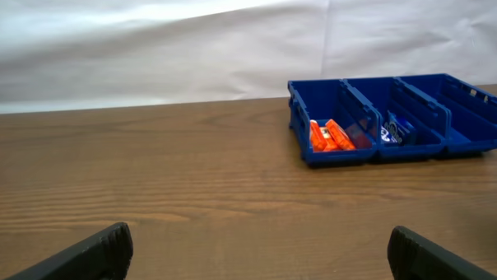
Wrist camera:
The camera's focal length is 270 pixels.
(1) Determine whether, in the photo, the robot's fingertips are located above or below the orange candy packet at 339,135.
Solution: Below.
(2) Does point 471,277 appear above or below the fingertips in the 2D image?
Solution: Below.
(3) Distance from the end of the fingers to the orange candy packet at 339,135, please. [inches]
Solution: 13.7 inches.
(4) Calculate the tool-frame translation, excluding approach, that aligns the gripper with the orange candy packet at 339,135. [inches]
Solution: Right by 4.4 inches; down by 3.9 inches.
